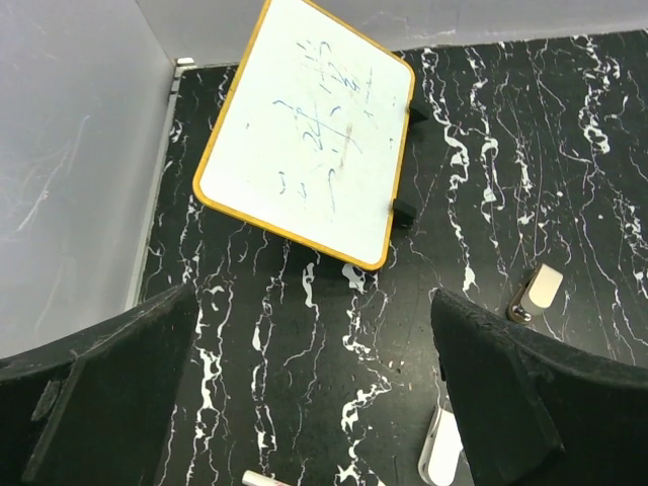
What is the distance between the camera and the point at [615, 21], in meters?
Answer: About 0.553 m.
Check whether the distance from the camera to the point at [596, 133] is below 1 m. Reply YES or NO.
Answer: YES.
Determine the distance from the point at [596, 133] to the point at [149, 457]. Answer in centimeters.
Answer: About 58.4 cm.
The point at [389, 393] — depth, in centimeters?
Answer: About 39.8 cm.
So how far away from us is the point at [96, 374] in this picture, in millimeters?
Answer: About 83 mm.
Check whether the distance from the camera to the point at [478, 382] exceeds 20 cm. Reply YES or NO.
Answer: NO.
